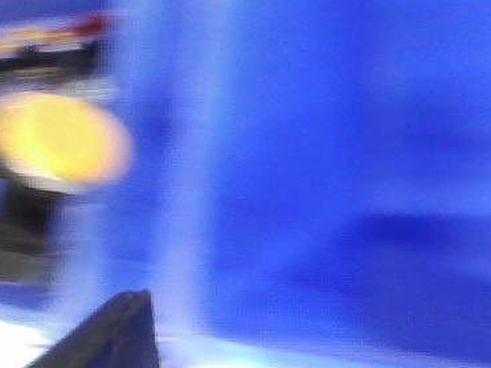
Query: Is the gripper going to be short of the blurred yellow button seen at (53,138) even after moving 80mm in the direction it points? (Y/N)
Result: Y.
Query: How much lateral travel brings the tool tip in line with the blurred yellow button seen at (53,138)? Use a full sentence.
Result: Taken left-right from the claw, the blurred yellow button seen at (53,138) is located 98mm to the left.
